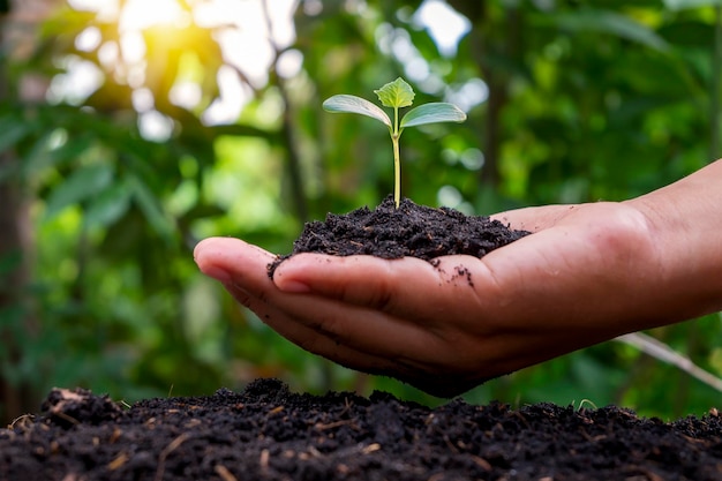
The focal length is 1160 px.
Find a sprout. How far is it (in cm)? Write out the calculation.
Location: (396, 127)
Endpoints: (325, 100), (464, 120)
Span in pixels = √((464 − 325)² + (120 − 100)²) = 140 px
Physical span ≈ 5.1 cm
Distance = focal length × physical span / span in pixels = 1160 × 5.1 / 140 = 42.3 cm
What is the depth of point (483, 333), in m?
0.389
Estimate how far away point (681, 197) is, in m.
0.414
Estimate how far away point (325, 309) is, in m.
0.377
